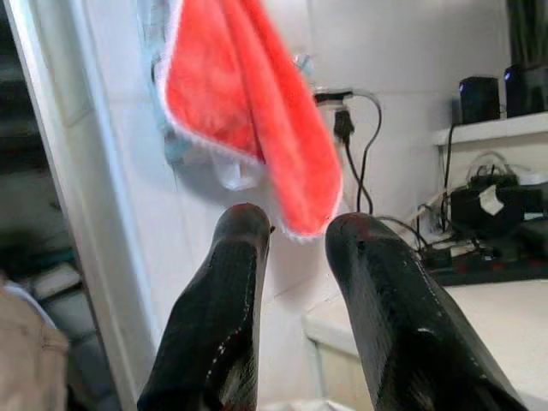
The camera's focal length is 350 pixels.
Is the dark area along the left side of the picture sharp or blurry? Blurry
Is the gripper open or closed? The gripper is open, with a gap between its two black fingers.
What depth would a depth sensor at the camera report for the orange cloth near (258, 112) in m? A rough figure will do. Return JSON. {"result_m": 0.33}
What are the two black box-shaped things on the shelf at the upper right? They look like small speakers
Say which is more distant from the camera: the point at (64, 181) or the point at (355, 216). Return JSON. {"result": "point at (64, 181)"}
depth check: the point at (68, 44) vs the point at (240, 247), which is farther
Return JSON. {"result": "point at (68, 44)"}
